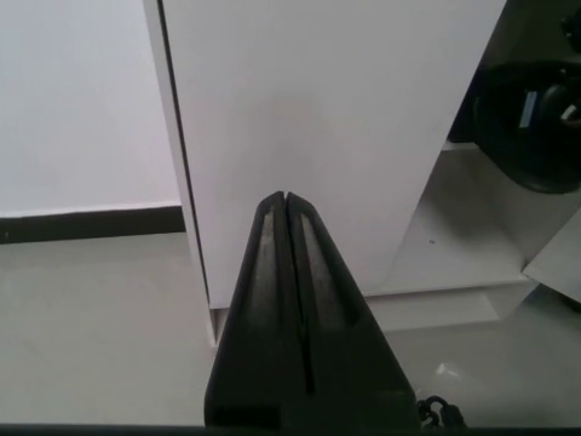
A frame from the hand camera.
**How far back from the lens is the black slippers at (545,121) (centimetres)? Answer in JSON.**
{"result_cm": 35.7}

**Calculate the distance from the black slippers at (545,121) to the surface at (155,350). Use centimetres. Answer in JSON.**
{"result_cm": 54.7}

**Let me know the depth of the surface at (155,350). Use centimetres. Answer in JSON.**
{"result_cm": 56.8}

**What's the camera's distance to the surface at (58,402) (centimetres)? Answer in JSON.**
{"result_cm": 51.0}

